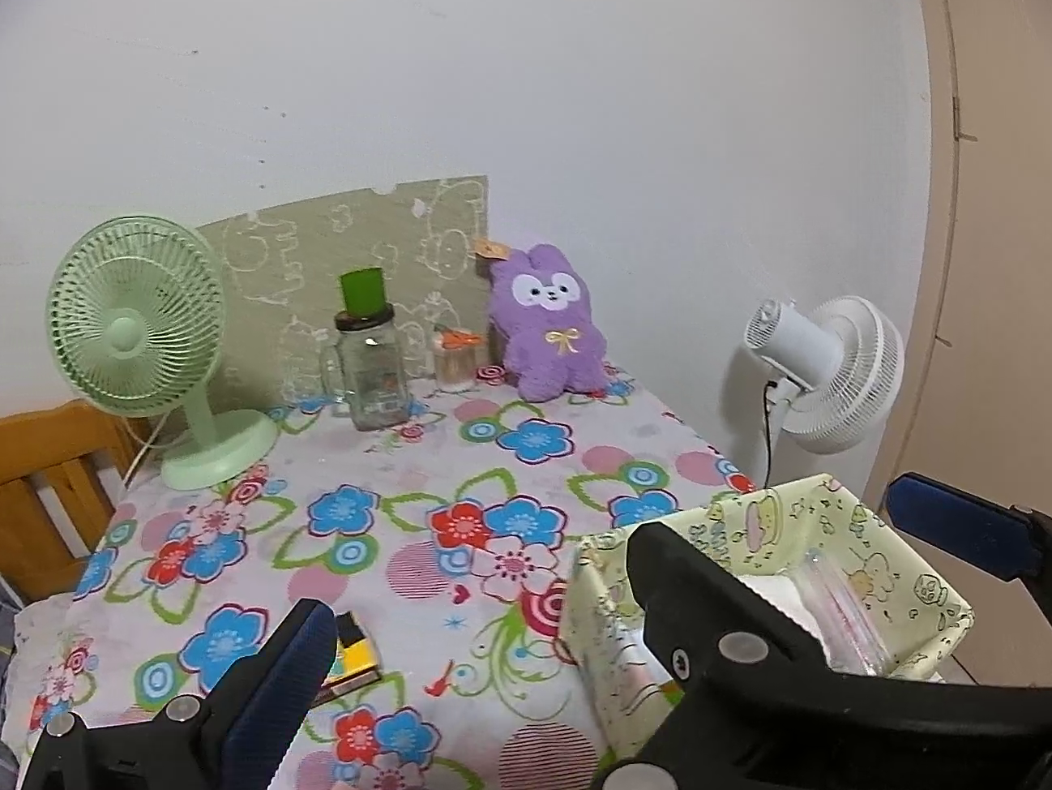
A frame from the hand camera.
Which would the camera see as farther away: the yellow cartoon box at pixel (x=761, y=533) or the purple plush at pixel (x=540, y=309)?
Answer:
It's the purple plush.
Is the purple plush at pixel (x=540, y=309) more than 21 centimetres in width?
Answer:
No
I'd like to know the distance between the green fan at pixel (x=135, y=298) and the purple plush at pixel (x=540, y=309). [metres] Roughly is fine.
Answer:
About 0.47 metres.
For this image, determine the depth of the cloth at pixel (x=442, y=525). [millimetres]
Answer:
That's 434 millimetres.
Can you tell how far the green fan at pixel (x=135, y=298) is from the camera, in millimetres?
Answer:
338 millimetres, roughly.
